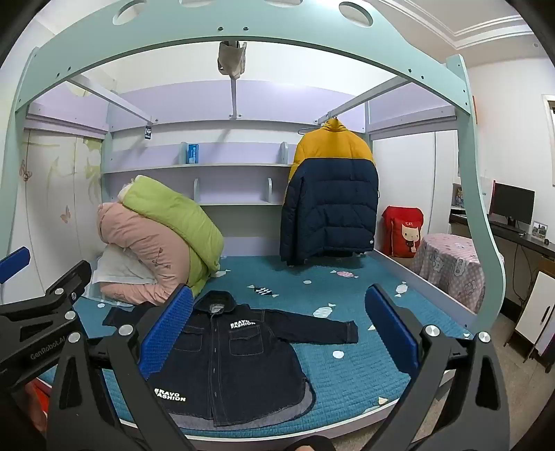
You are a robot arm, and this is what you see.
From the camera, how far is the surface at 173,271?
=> 0.812 m
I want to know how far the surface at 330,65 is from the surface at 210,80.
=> 0.880 m
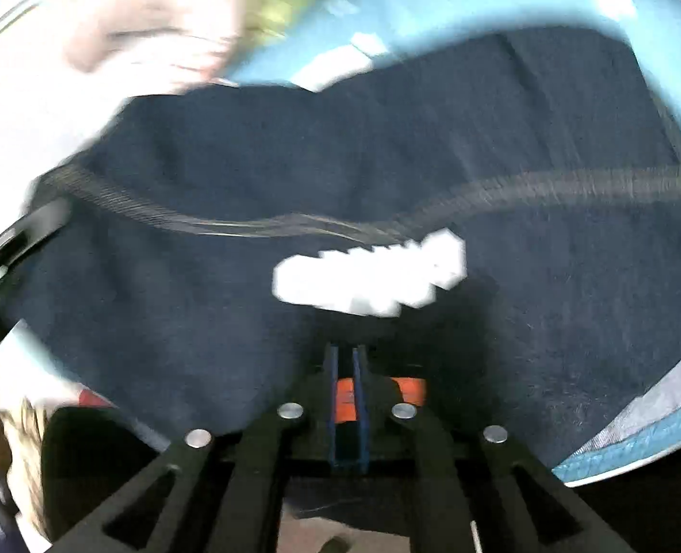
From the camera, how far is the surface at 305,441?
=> 0.068 m
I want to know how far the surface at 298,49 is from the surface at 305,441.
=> 0.497 m
